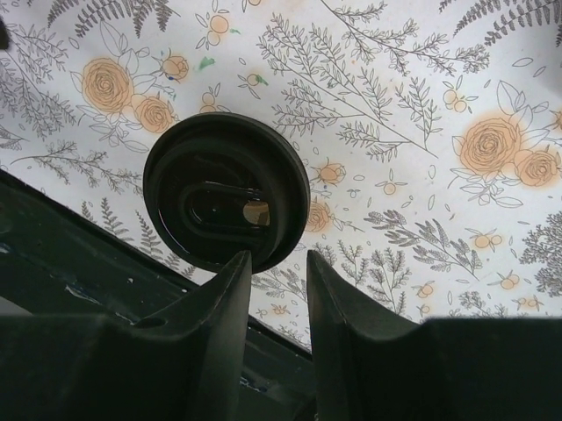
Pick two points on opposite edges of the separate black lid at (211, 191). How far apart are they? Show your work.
True span ≈ 8.3 cm
Endpoints: (144, 190), (309, 194)
Span in the image = √((309 - 144)² + (194 - 190)²) = 165 px
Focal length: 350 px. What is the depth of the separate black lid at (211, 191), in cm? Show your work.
Distance from the camera = focal length · true span / span in the image = 350 · 8.3 / 165 = 17.6 cm
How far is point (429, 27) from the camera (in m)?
0.23
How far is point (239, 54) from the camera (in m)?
0.24
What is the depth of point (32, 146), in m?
0.28
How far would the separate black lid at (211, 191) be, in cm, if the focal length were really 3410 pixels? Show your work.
Distance from the camera = focal length · true span / span in the image = 3410 · 8.3 / 165 = 171.5 cm
